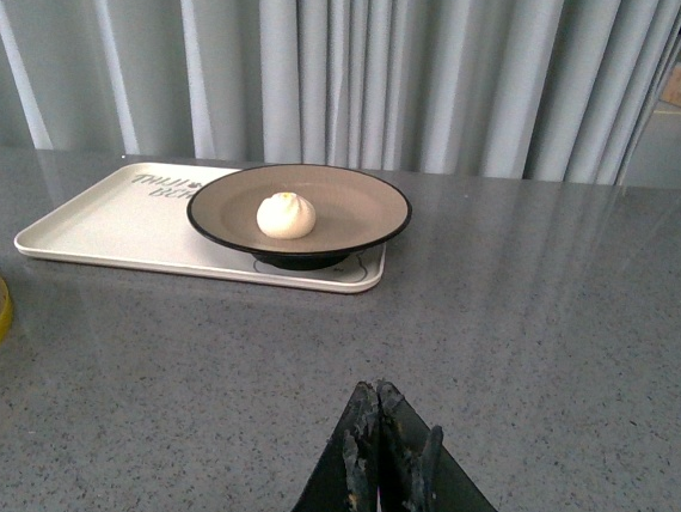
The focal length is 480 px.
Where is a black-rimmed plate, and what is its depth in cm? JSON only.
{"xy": [361, 209], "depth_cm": 51.4}
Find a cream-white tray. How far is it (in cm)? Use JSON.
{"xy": [127, 221], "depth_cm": 54.9}
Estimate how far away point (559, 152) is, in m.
0.689
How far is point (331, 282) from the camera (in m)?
0.421
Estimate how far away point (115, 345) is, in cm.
36.3
